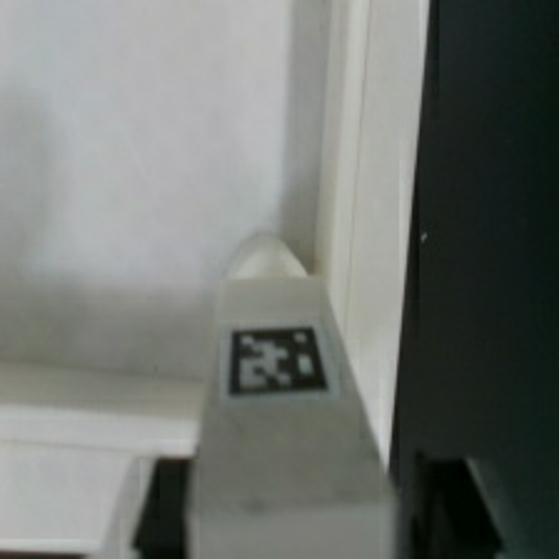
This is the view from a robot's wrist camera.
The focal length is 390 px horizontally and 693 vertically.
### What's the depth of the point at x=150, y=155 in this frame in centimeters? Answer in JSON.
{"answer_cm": 14.8}

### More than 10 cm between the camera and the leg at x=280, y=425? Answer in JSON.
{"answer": false}

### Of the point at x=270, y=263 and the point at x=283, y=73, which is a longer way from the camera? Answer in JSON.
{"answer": "point at x=283, y=73"}

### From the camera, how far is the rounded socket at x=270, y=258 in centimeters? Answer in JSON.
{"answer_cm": 13.4}

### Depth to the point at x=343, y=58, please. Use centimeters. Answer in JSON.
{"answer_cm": 13.5}

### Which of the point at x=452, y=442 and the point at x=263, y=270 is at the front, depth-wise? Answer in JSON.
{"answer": "point at x=263, y=270"}

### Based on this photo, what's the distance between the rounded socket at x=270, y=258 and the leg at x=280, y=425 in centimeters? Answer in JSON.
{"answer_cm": 6.0}

